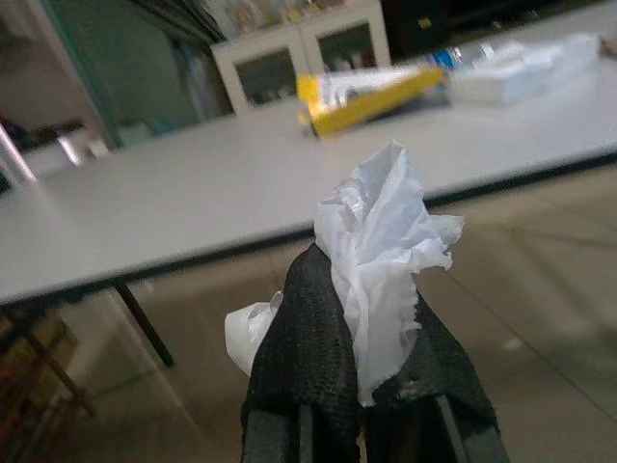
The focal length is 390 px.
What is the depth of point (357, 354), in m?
0.06
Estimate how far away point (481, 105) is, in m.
0.46
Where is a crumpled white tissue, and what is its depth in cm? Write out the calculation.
Pixel: (380, 247)
Edge pixels: (333, 287), (450, 254)
Apparent span = sqrt((450 - 333)^2 + (287 - 254)^2) = 122 px
Actual span: about 2.4 cm
Distance from the camera = focal length * actual span / apparent span = 390 * 2.4 / 122 = 7.7 cm
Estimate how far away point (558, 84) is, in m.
0.46
